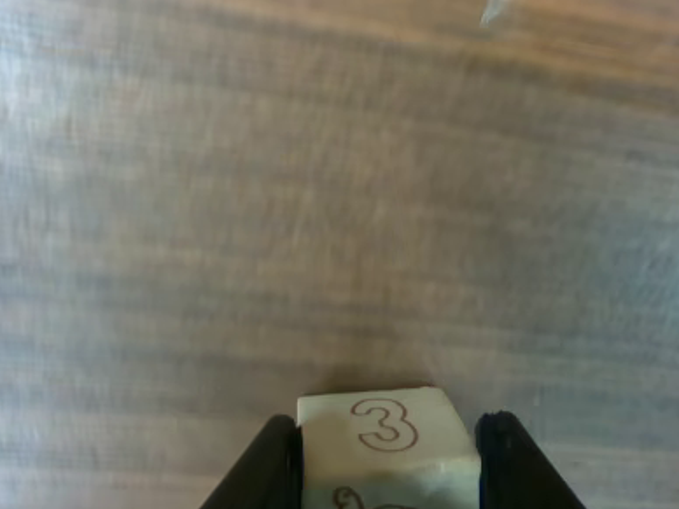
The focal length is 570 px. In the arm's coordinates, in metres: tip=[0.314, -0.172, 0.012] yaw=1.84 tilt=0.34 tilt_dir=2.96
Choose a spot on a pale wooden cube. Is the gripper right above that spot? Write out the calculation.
Pale wooden cube: at (389, 455)
Going straight down, the gripper lands at: (387, 447)
Offset right in the image ~ 0.000 m
Offset up in the image ~ 0.000 m
Image right, in the arm's axes = (cos(yaw), sin(yaw)) = (cos(1.84), sin(1.84)) = (-0.266, 0.964)
Image up, in the arm's axes = (-sin(yaw), cos(yaw)) = (-0.964, -0.266)
Move = offset right * image right + offset up * image up = 0.000 * (-0.266, 0.964) + 0.000 * (-0.964, -0.266) = (0.000, 0.000) m
New position = tip + move = (0.314, -0.172) + (0.000, 0.000) = (0.314, -0.172) m
Distance to move = sqrt(0.000**2 + 0.000**2) = 0.000 m
Lined up (within 0.02 m)? 0.000 < 0.02, so yes
